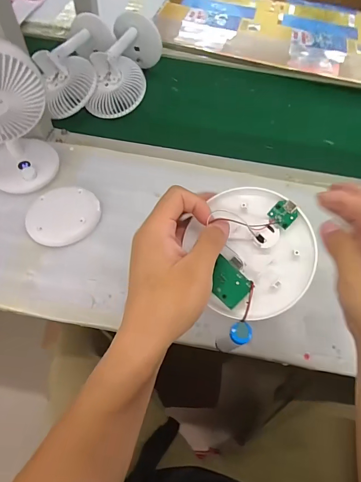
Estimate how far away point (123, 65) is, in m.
0.597
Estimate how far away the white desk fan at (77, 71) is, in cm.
62.3
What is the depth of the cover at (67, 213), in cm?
47.8
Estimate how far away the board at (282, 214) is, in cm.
26.3
